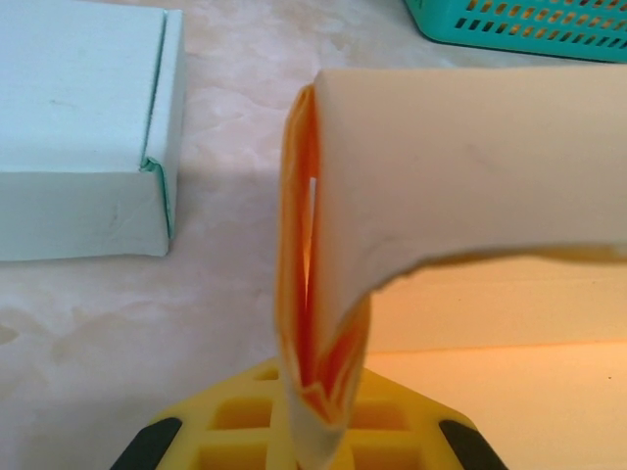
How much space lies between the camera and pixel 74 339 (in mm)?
126

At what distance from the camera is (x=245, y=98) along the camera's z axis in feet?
0.688

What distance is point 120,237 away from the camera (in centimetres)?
13.6

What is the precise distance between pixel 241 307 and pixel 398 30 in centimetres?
24.5

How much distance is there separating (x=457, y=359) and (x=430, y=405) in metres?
0.078

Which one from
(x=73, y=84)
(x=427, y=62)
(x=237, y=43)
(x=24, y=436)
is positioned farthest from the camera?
(x=427, y=62)

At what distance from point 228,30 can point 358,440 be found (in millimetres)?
256

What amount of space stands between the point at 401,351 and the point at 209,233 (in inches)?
3.43

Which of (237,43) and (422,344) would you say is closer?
(422,344)

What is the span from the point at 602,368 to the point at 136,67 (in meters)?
0.206

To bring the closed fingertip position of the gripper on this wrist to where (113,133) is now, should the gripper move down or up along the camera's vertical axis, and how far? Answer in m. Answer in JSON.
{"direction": "up", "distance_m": 0.068}

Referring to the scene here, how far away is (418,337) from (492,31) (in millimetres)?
246

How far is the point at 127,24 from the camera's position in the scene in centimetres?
15.8

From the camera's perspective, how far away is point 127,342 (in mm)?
128

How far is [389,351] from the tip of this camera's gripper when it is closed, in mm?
51

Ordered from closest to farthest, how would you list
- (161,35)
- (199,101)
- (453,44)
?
(161,35) < (199,101) < (453,44)

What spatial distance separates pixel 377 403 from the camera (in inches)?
2.77

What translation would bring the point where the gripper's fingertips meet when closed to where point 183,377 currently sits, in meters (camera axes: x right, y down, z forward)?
(-0.041, 0.011, 0.031)

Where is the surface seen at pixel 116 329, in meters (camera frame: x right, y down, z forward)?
(-0.065, 0.031, 0.130)

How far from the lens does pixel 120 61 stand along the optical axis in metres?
0.144

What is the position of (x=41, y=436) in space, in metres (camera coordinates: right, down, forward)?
(-0.076, 0.057, 0.110)

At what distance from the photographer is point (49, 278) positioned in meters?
0.136

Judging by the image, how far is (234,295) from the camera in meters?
0.144

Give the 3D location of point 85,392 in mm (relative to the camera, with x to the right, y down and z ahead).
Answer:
(-68, 48, 118)

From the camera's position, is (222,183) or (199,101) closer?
(222,183)

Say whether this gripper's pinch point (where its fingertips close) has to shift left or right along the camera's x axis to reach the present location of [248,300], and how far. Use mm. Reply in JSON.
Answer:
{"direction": "left", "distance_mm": 23}

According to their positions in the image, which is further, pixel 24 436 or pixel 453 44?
pixel 453 44
